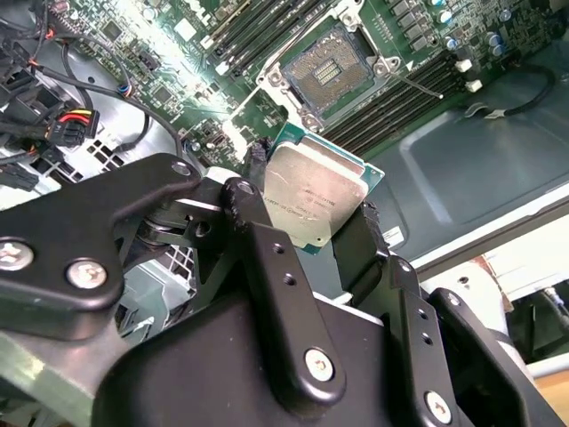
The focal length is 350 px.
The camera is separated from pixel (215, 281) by 3.9 inches.
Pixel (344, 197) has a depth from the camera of 5.7 inches.
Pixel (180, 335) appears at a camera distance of 2.5 inches.
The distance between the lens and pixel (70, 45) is 10.9 inches.
